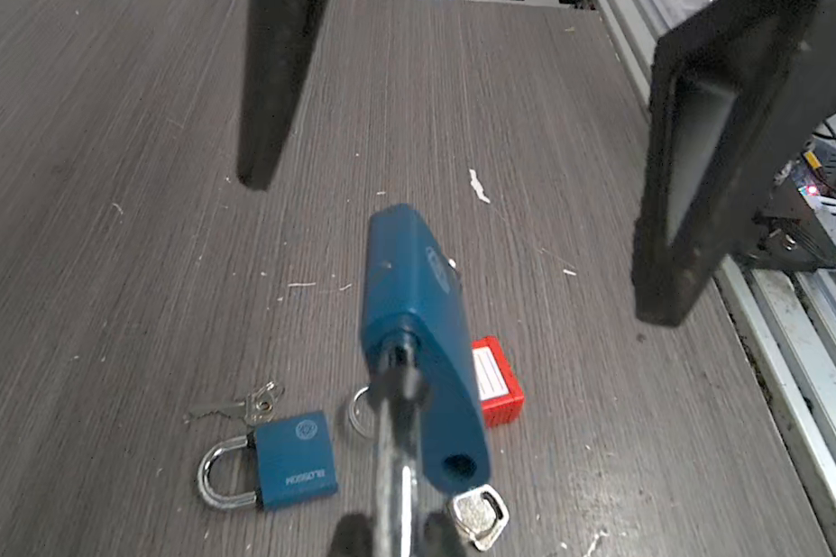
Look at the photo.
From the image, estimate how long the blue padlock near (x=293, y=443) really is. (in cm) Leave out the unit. 6.5
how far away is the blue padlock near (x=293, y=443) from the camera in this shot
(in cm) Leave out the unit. 28.5
